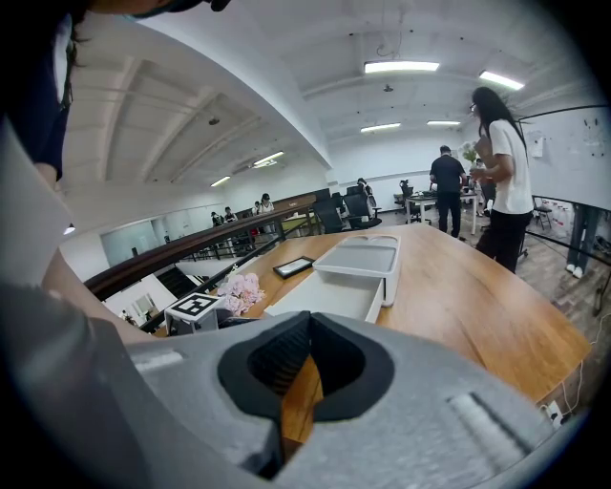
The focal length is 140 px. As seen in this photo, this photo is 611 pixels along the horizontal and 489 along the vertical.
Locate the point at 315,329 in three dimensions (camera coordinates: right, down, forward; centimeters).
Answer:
(0.5, 6.3, 9.1)

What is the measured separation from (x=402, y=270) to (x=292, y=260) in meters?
0.463

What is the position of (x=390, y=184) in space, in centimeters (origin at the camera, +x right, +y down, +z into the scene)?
(299.0, -198.4, 462.6)

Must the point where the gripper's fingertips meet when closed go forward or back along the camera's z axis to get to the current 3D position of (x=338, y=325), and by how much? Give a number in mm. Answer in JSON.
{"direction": "back", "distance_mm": 26}

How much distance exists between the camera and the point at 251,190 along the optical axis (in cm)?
578.1

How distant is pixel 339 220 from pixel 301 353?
2.289 meters

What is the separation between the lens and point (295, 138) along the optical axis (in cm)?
222.6

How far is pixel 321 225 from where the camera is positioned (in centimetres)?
260.4

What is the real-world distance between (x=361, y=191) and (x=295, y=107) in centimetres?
208.7

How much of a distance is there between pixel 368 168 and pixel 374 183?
0.613m

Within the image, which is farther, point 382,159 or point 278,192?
point 278,192

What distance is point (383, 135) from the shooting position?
4.167 meters

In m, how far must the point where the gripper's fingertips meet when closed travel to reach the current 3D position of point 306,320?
0.016

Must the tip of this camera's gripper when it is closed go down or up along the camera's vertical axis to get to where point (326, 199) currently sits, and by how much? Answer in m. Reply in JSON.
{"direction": "up", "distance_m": 0.712}

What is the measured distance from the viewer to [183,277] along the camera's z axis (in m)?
3.664

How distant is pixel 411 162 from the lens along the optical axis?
4.103m

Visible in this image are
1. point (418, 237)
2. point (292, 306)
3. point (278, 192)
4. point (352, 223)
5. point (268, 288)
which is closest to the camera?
point (292, 306)

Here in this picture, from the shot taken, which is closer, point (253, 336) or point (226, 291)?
point (253, 336)

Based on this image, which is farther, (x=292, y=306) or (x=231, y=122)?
(x=231, y=122)

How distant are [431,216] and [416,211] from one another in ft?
3.763

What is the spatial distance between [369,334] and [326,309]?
10.34 inches

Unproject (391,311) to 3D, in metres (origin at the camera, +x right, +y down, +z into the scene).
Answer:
(0.178, 0.154, 0.264)

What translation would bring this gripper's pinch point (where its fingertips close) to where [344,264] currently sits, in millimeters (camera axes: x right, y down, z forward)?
(94, 7, 236)

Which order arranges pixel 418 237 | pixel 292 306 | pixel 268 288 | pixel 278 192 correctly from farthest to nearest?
pixel 278 192 → pixel 418 237 → pixel 268 288 → pixel 292 306

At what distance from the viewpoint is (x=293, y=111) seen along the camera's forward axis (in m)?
1.920

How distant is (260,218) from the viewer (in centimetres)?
104.7

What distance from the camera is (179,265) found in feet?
13.408
